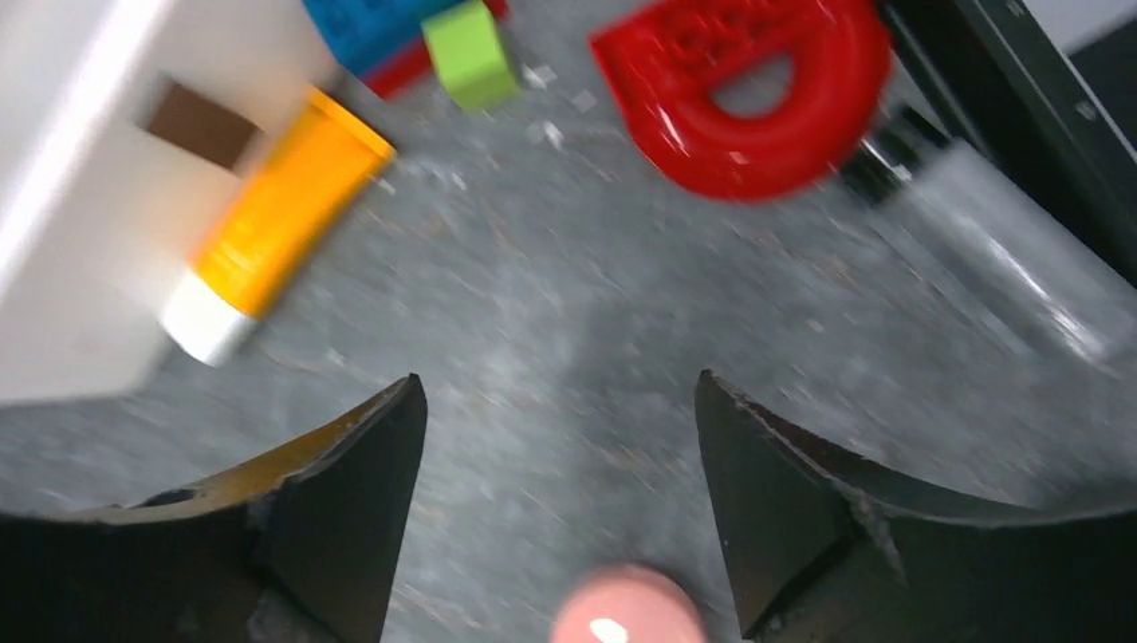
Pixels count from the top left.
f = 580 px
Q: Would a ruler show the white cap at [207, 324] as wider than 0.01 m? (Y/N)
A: Y
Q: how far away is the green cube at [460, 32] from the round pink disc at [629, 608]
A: 21.6 cm
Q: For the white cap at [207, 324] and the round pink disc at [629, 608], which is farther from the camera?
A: the white cap
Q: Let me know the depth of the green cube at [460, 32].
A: 21.1 cm
